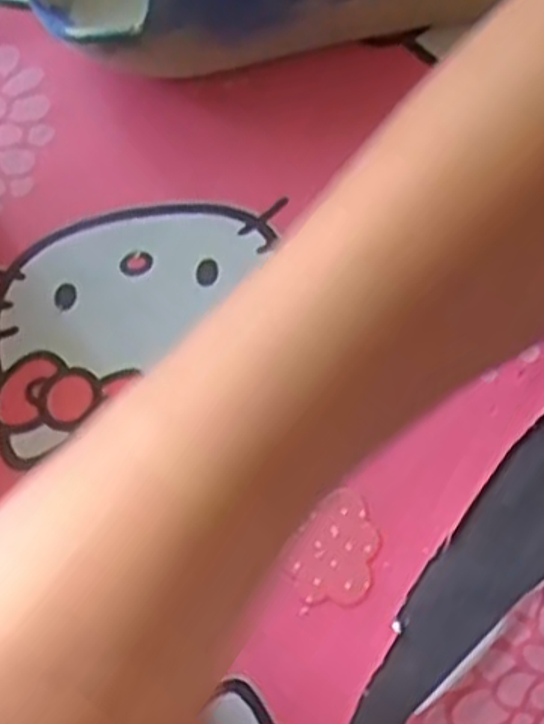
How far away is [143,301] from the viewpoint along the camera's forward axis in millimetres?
274

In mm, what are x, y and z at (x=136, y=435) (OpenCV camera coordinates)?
(-22, 12, 161)

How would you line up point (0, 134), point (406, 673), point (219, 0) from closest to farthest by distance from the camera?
1. point (406, 673)
2. point (219, 0)
3. point (0, 134)

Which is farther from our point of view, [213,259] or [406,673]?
[213,259]

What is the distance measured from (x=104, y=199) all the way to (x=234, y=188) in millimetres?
38

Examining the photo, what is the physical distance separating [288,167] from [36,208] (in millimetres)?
74

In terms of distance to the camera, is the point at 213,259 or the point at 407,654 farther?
the point at 213,259

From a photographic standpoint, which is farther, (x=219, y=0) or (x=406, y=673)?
(x=219, y=0)

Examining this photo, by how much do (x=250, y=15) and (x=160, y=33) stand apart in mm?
25

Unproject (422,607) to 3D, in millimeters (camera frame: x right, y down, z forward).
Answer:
(38, 63, 241)

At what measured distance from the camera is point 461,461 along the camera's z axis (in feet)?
0.817

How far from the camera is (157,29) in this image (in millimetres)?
268

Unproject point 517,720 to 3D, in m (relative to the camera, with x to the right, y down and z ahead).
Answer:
(0.060, 0.088, 0.230)

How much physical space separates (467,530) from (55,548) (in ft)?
0.403

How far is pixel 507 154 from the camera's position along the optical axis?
169mm

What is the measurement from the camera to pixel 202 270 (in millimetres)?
275

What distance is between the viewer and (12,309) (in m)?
0.278

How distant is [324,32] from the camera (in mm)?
273

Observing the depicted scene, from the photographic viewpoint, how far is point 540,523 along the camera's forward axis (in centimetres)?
24.2

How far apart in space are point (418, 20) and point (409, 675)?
0.593 ft

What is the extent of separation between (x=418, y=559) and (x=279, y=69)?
5.90 inches

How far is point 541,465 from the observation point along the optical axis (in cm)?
24.5

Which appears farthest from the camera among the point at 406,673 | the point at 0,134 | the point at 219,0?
the point at 0,134
